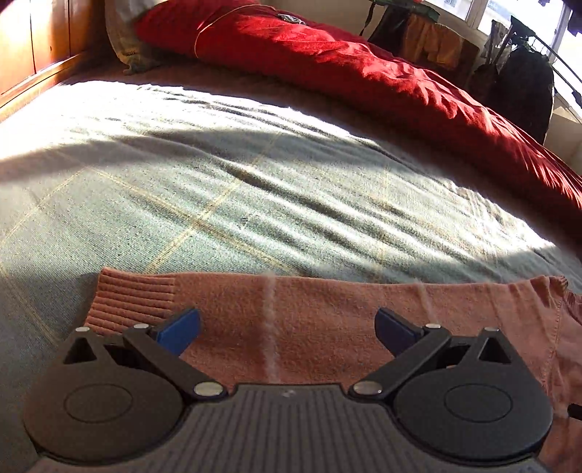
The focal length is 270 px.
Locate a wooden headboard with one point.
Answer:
(36,47)

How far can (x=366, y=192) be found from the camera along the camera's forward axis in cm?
30.2

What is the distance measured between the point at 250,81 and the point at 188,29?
9.08 inches

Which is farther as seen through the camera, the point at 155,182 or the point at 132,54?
the point at 132,54

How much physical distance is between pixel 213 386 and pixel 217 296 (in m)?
0.116

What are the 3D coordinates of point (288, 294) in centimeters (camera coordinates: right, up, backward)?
(0.1, -3.3, -18.6)

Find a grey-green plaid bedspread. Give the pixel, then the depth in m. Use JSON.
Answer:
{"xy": [218, 182], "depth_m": 0.258}

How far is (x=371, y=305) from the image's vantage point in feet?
0.642

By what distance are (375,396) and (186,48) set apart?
0.701 m

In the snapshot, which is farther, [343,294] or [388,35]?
[388,35]

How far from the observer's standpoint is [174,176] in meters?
0.252

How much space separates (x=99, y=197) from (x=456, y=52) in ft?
5.720

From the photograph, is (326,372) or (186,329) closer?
(186,329)

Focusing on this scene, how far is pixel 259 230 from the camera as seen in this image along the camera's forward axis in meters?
0.228

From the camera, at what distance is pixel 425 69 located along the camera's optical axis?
0.631 m

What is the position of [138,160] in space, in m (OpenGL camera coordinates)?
(-0.168, 0.097, -0.260)

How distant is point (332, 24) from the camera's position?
59.95 inches

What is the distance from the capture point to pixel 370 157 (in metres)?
0.362

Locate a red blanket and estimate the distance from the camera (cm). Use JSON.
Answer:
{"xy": [364, 73], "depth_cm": 42.6}

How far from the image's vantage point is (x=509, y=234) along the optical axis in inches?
13.50
